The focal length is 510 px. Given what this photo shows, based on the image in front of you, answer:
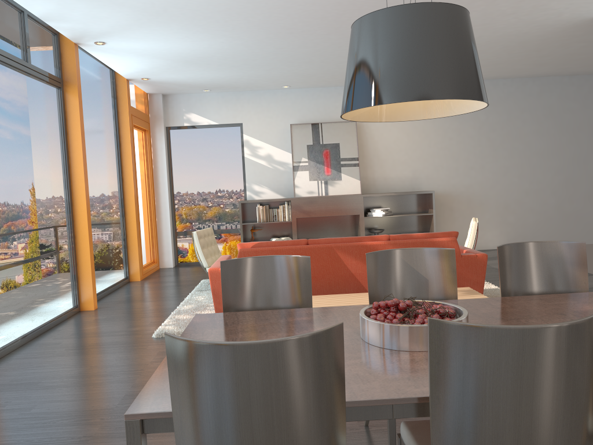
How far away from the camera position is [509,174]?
9576 mm

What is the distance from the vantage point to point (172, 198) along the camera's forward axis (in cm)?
951

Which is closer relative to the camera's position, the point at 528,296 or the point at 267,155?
the point at 528,296

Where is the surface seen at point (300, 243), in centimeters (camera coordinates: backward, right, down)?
(-476, 3, 24)

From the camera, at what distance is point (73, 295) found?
605cm

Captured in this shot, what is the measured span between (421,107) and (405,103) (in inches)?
2.8

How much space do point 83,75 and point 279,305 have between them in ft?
17.4

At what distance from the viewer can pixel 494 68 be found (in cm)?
851

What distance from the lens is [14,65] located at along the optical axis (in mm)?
4897

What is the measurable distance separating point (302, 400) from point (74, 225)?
5.49m

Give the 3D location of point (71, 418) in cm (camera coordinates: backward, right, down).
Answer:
(-313, -137, 122)

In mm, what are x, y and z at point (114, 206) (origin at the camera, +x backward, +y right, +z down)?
(-7666, -2710, -171)

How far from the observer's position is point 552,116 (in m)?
9.53

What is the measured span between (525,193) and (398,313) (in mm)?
8551

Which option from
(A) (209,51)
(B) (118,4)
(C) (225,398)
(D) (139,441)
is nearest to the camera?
(C) (225,398)

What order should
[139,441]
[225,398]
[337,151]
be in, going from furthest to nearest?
[337,151] > [139,441] > [225,398]

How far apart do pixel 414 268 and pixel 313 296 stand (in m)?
1.88

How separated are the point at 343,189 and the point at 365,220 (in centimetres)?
74

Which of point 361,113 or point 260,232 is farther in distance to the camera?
point 260,232

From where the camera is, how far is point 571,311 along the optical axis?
231cm

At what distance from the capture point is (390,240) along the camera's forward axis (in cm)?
472

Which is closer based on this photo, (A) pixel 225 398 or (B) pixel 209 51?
(A) pixel 225 398

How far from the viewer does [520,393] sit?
1272 millimetres
